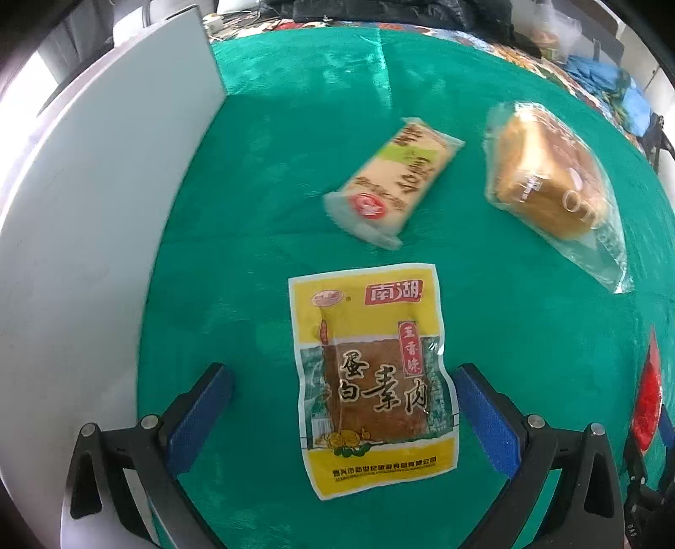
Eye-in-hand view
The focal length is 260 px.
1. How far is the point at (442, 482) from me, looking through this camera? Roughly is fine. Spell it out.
four inches
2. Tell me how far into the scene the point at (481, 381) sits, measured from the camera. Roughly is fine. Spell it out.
four inches
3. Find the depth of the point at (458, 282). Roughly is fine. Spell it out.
five inches
